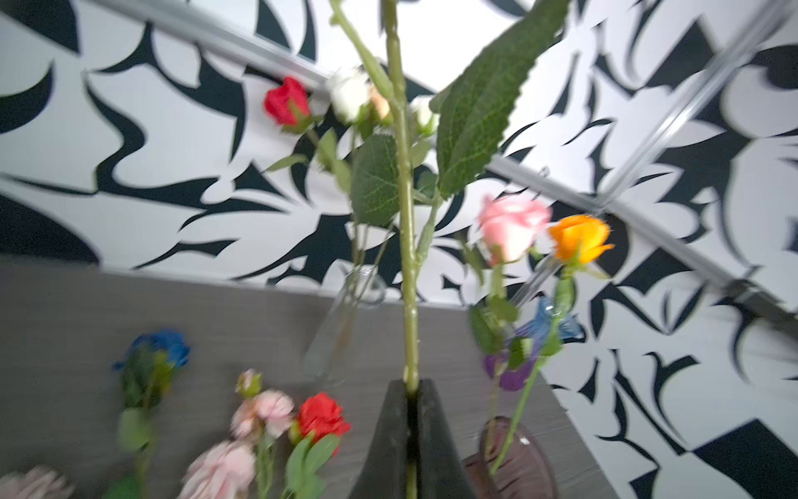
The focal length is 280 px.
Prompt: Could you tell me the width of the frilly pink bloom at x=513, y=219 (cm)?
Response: 6.1 centimetres

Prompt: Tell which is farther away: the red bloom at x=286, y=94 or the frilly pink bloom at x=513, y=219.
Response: the red bloom

